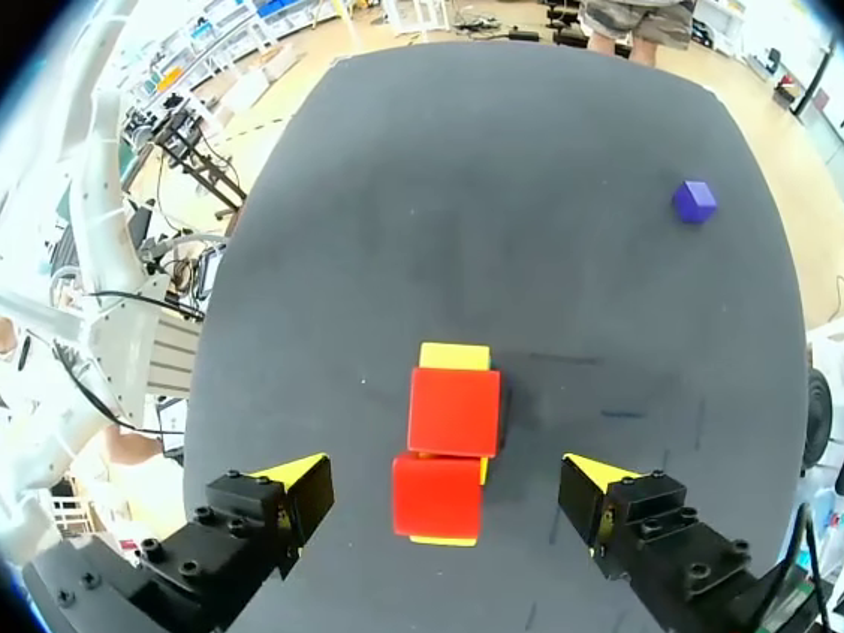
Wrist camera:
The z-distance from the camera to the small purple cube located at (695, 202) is 20 cm.
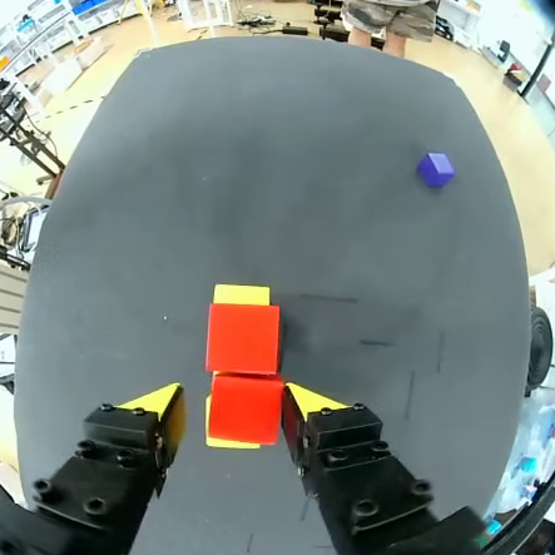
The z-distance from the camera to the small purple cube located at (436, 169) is 21 cm.
